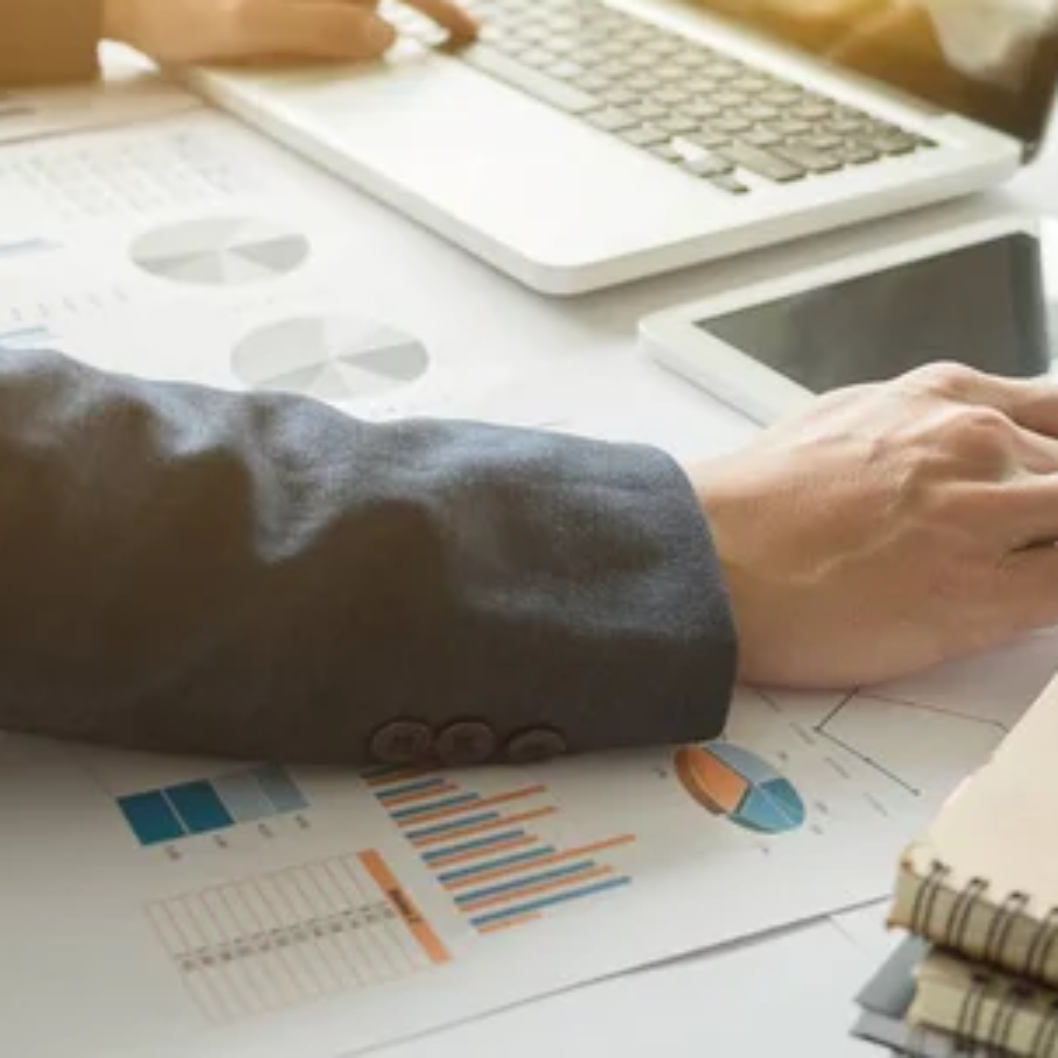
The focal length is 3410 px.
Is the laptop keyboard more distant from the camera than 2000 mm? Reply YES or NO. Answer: NO.
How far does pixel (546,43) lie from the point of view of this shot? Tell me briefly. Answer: About 1156 mm.
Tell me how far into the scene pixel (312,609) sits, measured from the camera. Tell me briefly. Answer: 774 mm or so.
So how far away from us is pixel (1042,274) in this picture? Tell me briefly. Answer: I'd say 1001 mm.
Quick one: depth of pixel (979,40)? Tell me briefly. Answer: Estimated at 1079 mm.
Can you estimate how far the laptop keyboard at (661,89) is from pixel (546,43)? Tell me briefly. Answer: Roughly 62 mm.
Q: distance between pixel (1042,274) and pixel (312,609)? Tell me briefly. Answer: That's roughly 312 mm.
